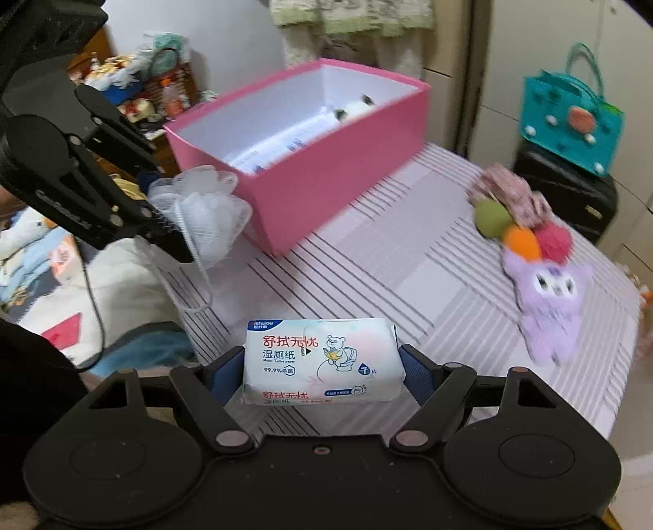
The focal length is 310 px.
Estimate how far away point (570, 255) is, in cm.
27.7
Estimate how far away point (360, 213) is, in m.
0.335
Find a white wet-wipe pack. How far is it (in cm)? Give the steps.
Location: (296, 361)
Opposite edges: (244, 363), (400, 360)
Size in pixels = √((400 - 244)² + (363 - 360)²) = 156 px
True size ≈ 7.4 cm
Depth = focal length × true size / size in pixels = 310 × 7.4 / 156 = 14.7 cm
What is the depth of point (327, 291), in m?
0.279
